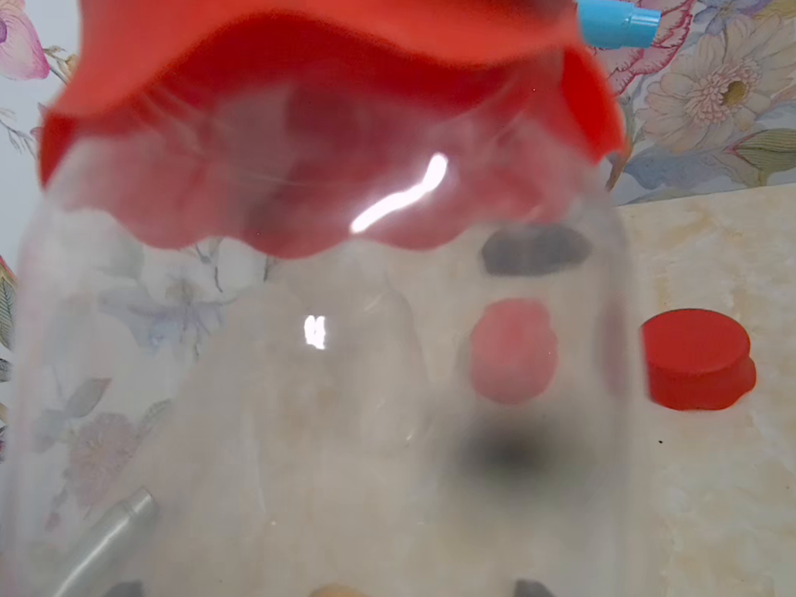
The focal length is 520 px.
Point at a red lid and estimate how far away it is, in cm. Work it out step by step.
Position in the image: (700, 367)
Edges: (693, 309), (706, 409)
Size in the image = √((706 - 693)² + (409 - 309)²) = 101 px
True size ≈ 6.9 cm
Distance from the camera = focal length · true size / size in the image = 520 · 6.9 / 101 = 35.5 cm
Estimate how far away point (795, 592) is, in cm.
25.4
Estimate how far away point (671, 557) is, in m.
0.286
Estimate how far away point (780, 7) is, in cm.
48.0
